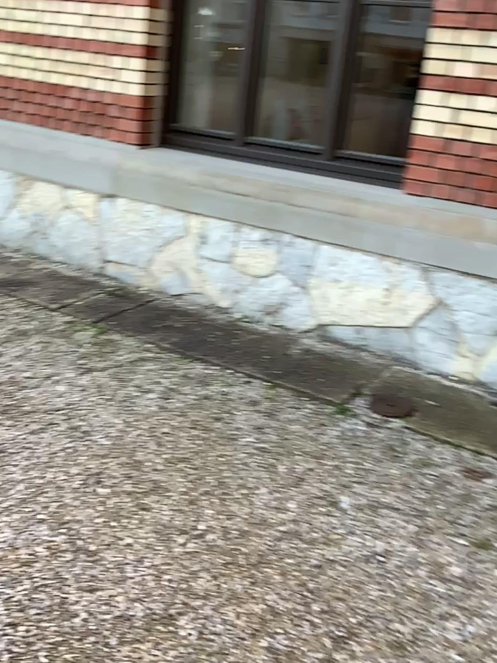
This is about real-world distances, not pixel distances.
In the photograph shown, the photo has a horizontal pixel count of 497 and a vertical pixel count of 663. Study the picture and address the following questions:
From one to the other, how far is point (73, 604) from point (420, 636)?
3.17 ft

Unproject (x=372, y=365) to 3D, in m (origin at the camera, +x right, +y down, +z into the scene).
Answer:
(0.61, 0.17, 4.21)

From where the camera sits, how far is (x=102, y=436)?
3.30 meters

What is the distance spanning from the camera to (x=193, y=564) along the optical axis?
8.43 feet

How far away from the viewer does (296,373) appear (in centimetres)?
407

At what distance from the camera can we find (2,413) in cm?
338

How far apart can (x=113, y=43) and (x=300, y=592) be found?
359 centimetres

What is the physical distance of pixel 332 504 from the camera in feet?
9.85

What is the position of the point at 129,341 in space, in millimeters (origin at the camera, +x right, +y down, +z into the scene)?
(-610, 52, 4289)

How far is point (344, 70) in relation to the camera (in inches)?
178

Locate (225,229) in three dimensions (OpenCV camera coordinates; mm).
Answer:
(-133, -573, 4741)

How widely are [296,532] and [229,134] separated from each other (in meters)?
2.78

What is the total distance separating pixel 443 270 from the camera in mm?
4129

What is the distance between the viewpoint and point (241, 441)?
3.40 m

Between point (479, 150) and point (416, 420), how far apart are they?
51.6 inches

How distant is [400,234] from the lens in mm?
4202
